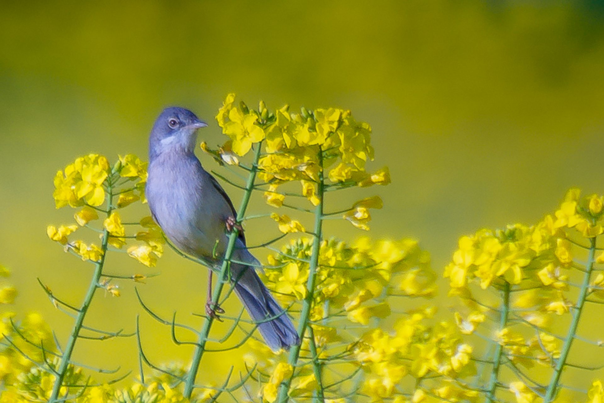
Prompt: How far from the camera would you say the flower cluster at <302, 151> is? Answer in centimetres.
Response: 49.7

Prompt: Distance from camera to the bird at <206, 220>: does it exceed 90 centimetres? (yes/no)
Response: no

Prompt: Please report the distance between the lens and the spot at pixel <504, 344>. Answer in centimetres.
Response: 51.4

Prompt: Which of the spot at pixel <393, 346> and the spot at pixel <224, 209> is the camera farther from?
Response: spot at pixel <224, 209>

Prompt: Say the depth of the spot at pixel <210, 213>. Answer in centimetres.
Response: 62.6

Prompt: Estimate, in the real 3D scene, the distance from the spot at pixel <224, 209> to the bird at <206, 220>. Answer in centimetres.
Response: 1.3

